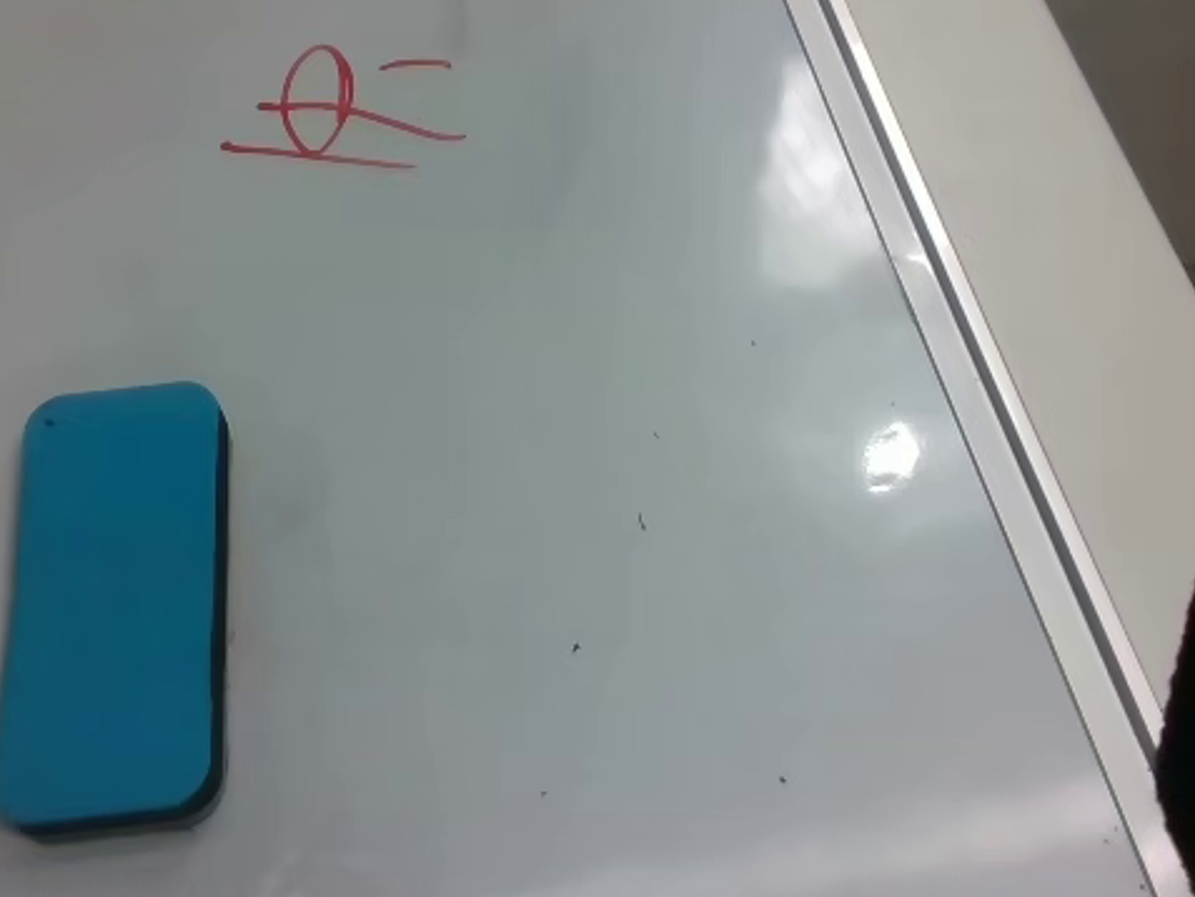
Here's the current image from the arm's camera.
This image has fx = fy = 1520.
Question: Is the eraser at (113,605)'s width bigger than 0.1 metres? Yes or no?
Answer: no

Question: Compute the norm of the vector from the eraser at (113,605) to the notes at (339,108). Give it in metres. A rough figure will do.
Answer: 0.18 metres

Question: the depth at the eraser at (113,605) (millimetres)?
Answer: 373 millimetres

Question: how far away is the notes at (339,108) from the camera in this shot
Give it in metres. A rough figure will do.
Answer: 0.49 metres

